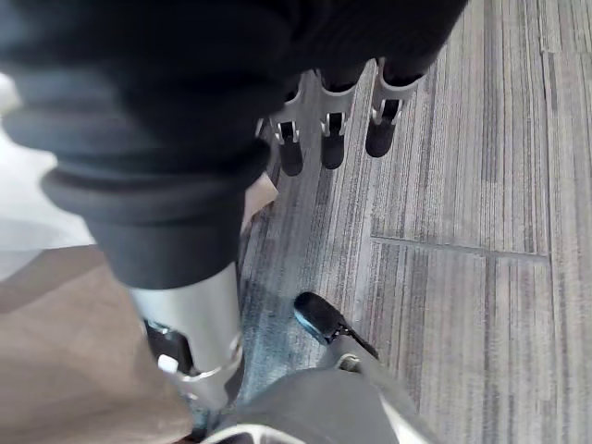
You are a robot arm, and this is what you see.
From the viewpoint of this photo, pixel (470, 84) is 68 cm away.
Between pixel (174, 121) and pixel (379, 275), the one closer to the camera is pixel (174, 121).
Between pixel (376, 322) and pixel (409, 122), the nearer to the camera turns out to be pixel (376, 322).
The straight-line distance between pixel (174, 121) and pixel (409, 122) is 74 cm.
The camera is separated from pixel (516, 232) by 58 cm.
Pixel (237, 137) is at a depth of 6 cm.
